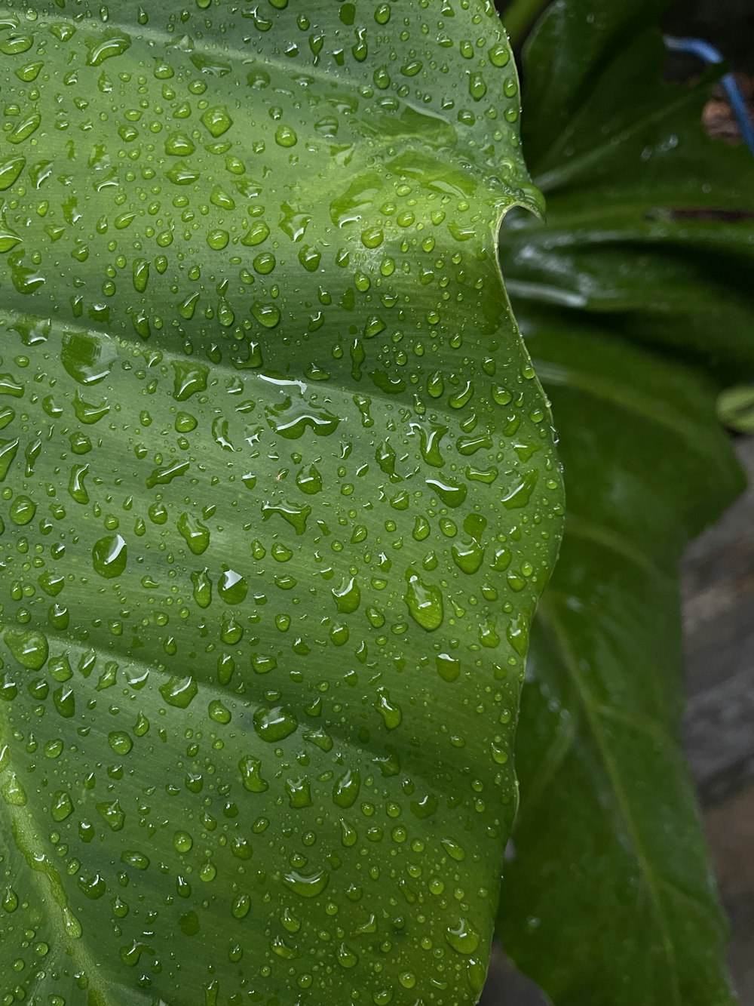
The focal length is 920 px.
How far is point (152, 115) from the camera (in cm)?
16.2
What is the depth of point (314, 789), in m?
0.151
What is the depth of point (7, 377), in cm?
15.6
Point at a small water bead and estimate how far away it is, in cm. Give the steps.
Location: (424, 601)
Endpoints: (409, 567), (436, 628)
Size in the image = √((436 - 409)² + (628 - 567)²) = 67 px
Real size ≈ 1.1 cm
Depth = focal length × real size / size in the image = 920 × 1.1 / 67 = 15.1 cm
